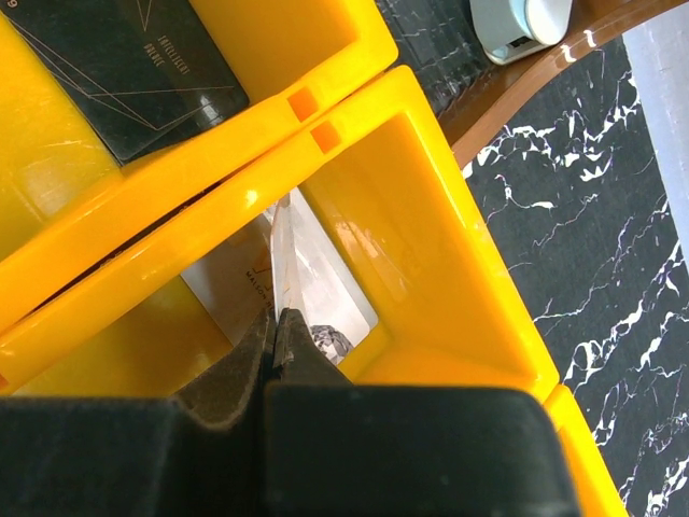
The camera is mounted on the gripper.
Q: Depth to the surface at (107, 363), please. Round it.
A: approx. 16 centimeters
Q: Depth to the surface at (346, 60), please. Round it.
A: approx. 12 centimeters
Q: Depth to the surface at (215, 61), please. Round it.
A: approx. 17 centimeters
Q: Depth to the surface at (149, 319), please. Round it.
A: approx. 16 centimeters
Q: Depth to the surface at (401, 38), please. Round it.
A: approx. 22 centimeters
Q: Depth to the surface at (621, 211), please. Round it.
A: approx. 33 centimeters
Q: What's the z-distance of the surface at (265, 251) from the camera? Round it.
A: approx. 19 centimeters
